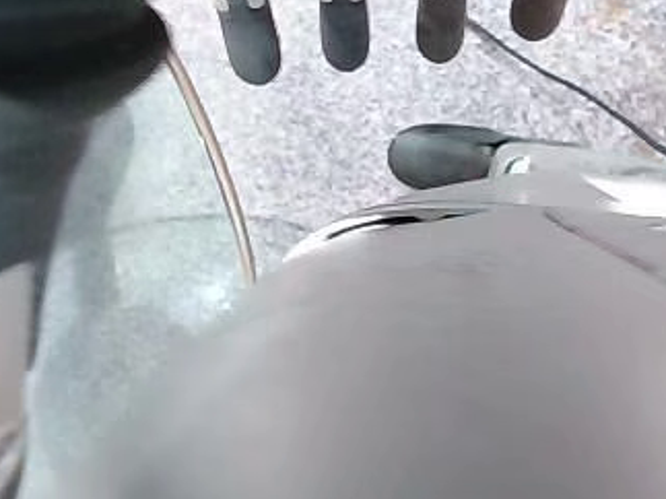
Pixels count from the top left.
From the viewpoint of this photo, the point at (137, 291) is 70.7 centimetres away.
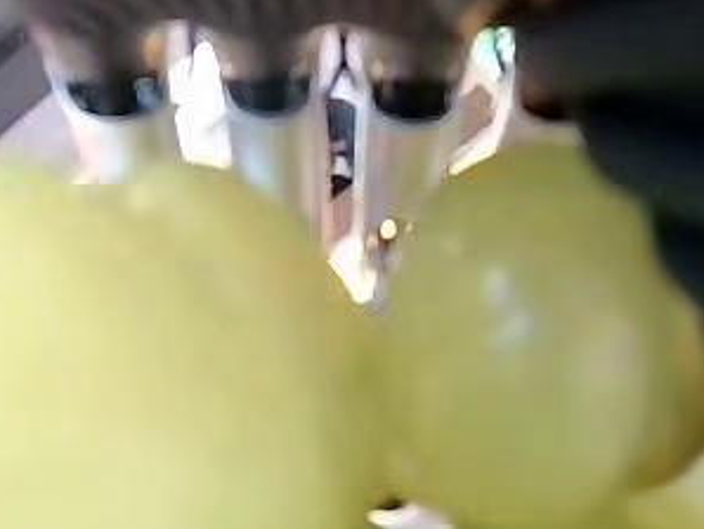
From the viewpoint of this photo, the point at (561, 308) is 6.5 centimetres away.
